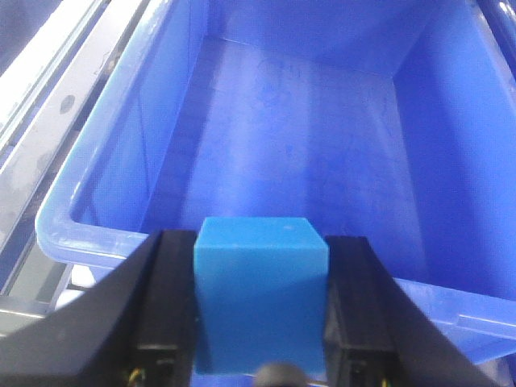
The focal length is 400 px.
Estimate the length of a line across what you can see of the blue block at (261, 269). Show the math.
True size ≈ 4.1 cm
Edge pixels: (261, 218), (261, 364)
Size in the image = 364 - 218 = 146 px
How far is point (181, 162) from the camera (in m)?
0.46
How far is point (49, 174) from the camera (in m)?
0.41
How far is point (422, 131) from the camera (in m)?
0.51
